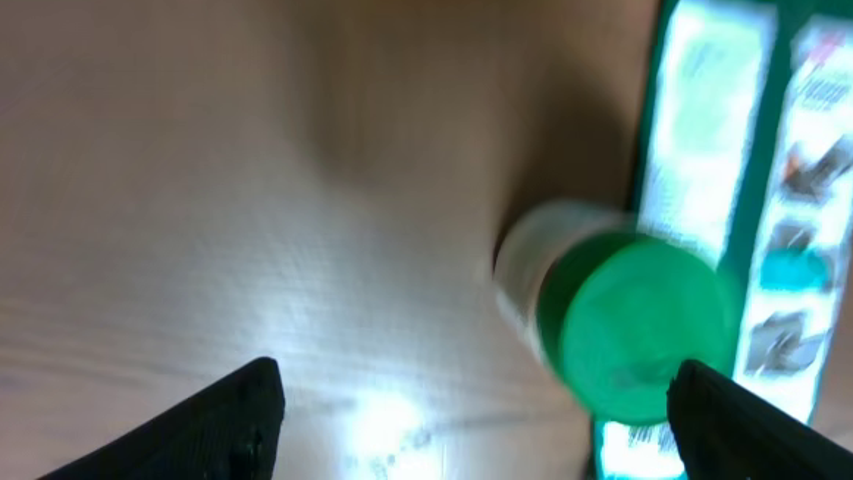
Suppose the bottle located at column 632, row 325 is centered in the frame; which way should the camera turn to center the packet located at column 764, row 172 instead, right or left?
(1) right
(2) left
Answer: 1
Pulling a blind down over this picture from the top, which disappears first: the packet located at column 764, row 172 or the bottle located at column 632, row 325?
(1) the bottle
(2) the packet
Answer: 2
If someone crossed the bottle located at column 632, row 325 over to the gripper's opposite side, would it move left or right as seen by the camera?
(1) right
(2) left
Answer: 2
A rangefinder aimed at the bottle located at column 632, row 325 accidentally measured the packet located at column 764, row 172 instead. Is the resulting reading for the bottle located at column 632, row 325 too high or too low?
(1) too high
(2) too low
Answer: 1
